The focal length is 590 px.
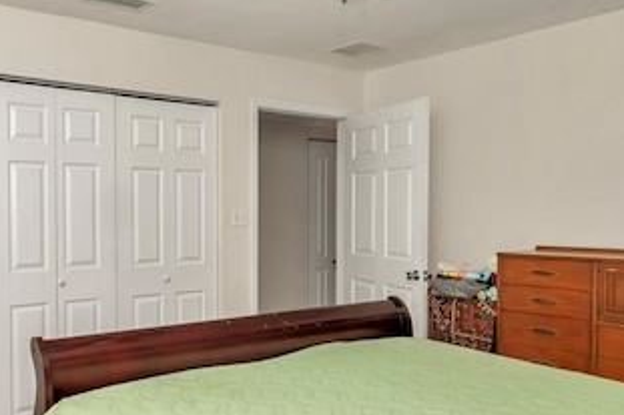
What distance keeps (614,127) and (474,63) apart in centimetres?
98

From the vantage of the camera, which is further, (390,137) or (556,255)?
(390,137)

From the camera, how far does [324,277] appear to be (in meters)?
6.14

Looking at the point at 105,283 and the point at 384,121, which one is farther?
the point at 384,121

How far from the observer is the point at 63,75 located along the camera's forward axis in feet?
10.4

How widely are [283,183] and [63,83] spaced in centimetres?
291

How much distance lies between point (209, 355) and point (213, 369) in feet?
0.42

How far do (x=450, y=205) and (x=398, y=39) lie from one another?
3.99ft

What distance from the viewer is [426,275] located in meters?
4.08

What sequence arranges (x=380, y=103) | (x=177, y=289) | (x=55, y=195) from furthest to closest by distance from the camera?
(x=380, y=103), (x=177, y=289), (x=55, y=195)

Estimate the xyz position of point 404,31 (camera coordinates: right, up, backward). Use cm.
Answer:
(52, 108, -382)

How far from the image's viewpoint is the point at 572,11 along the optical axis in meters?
3.64

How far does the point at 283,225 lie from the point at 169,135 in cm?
226

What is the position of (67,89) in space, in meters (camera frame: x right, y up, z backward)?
(-1.45, 0.70, -3.25)

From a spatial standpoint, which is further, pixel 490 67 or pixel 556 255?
pixel 490 67

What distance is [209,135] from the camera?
3.95 meters

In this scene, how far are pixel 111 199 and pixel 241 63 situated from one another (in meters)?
1.36

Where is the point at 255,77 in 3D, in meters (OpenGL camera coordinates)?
(-0.42, 0.92, -4.16)

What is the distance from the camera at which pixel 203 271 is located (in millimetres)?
3903

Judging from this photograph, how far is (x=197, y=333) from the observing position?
2.25 meters

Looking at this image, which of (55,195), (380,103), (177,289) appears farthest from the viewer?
(380,103)

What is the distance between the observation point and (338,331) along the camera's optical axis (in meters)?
2.73

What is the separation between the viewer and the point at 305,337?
2.58m
